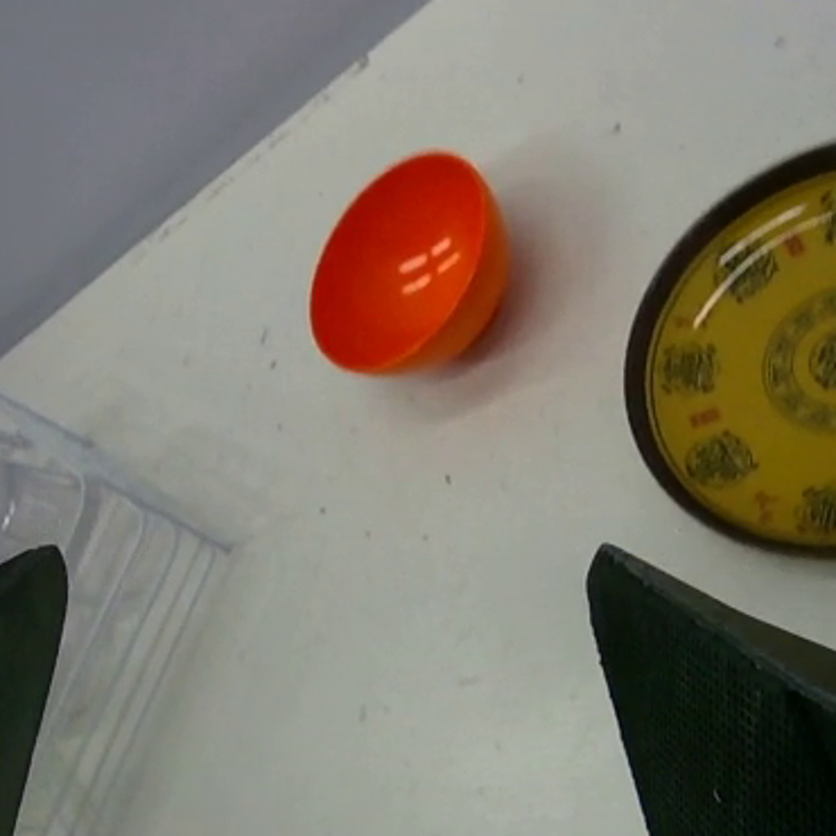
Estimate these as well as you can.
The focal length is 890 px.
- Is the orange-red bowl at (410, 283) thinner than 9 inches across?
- yes
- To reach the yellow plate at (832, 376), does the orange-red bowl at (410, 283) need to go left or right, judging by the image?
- right
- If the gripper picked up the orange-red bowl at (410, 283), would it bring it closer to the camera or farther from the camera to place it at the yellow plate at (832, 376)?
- closer
